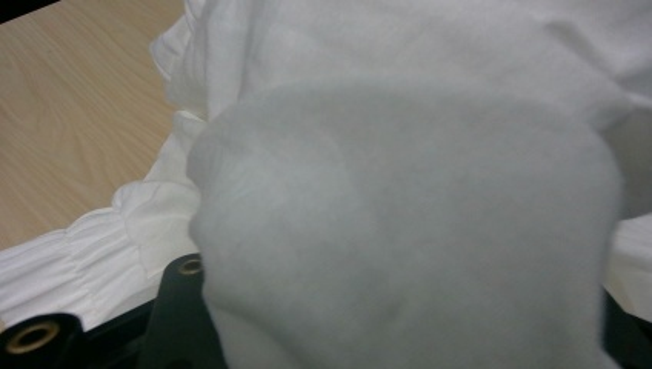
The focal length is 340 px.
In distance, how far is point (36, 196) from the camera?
0.31 metres

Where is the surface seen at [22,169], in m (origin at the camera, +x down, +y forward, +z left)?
(-0.014, 0.323, 0.295)

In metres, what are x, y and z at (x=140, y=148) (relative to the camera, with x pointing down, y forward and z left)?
(-0.037, 0.343, 0.190)

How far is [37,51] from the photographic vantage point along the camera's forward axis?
1.330 feet

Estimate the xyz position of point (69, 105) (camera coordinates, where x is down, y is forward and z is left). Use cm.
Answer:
(-8.7, 36.6, 28.2)

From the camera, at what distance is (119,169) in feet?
1.08

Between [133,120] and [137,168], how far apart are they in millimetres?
65

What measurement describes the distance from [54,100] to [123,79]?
0.243ft

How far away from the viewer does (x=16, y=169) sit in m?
0.32

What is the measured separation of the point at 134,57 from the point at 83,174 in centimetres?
17.0

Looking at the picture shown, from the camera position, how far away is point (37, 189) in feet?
1.03

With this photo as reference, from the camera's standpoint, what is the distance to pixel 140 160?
1.100ft

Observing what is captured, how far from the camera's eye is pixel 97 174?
32.4 centimetres

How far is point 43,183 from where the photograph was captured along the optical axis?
31.6cm

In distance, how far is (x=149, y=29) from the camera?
43.7 cm

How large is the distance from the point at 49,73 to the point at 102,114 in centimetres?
10.0

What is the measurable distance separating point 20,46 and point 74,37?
0.193ft
